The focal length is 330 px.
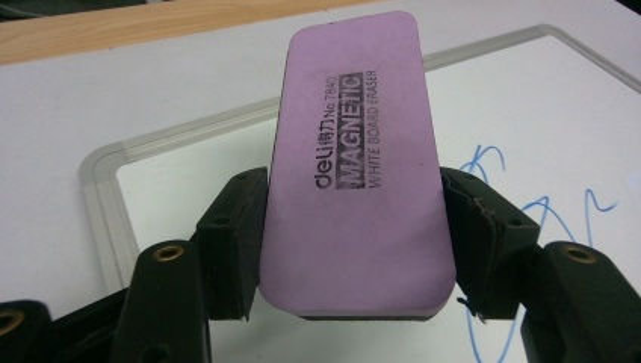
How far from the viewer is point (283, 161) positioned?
9.0cm

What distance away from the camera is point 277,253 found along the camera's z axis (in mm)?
82

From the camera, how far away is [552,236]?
0.198 m

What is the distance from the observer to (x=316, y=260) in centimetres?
8.0

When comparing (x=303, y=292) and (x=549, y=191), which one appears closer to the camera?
(x=303, y=292)

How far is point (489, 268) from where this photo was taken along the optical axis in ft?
0.232

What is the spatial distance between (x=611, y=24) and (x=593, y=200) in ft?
1.021

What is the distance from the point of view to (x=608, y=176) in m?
0.235

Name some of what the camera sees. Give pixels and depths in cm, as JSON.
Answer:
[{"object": "purple eraser", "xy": [356, 159], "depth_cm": 8.9}]

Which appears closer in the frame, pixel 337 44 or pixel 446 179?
pixel 446 179

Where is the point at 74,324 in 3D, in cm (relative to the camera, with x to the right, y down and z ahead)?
(-4.5, 2.6, 5.9)

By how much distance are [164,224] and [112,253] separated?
0.026 meters

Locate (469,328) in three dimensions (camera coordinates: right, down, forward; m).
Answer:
(0.073, 0.073, 0.161)

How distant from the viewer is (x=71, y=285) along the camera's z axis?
15.8cm

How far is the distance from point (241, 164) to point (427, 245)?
0.471 feet

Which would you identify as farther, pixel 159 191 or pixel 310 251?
pixel 159 191

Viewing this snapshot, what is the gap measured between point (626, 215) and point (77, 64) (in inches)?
15.83

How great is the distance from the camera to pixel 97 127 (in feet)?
0.699
